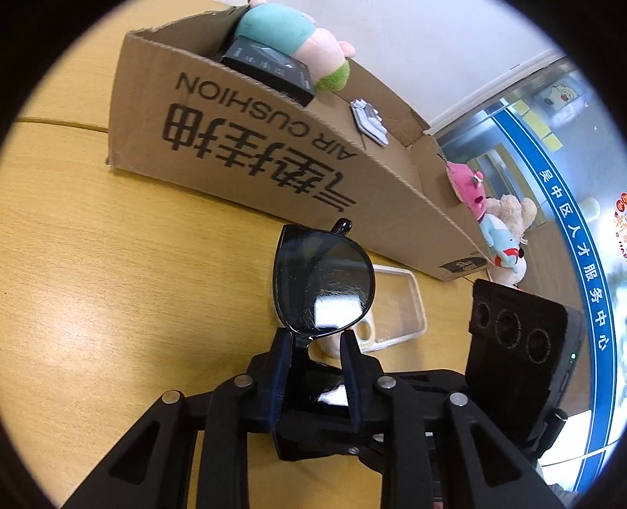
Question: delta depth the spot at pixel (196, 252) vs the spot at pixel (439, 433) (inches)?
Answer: The spot at pixel (196, 252) is farther from the camera than the spot at pixel (439, 433) by 2.7 inches.

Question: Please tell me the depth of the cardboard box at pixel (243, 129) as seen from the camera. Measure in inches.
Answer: From the lens, the cardboard box at pixel (243, 129) is about 3.8 inches away.

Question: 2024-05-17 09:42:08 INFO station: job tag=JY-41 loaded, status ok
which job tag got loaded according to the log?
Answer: The job tag loaded was JY-41.

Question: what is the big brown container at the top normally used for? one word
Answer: Packaging

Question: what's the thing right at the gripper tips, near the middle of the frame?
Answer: It's a pair of sunglasses with a black frame.

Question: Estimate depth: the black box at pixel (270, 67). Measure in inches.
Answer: Measured from the camera, the black box at pixel (270, 67) is 6.4 inches away.

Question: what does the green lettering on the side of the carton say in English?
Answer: The lettering is black, not green; it says AIR CUSHION.

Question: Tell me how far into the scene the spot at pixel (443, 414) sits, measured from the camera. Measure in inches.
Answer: Looking through the camera, the spot at pixel (443, 414) is about 2.5 inches away.

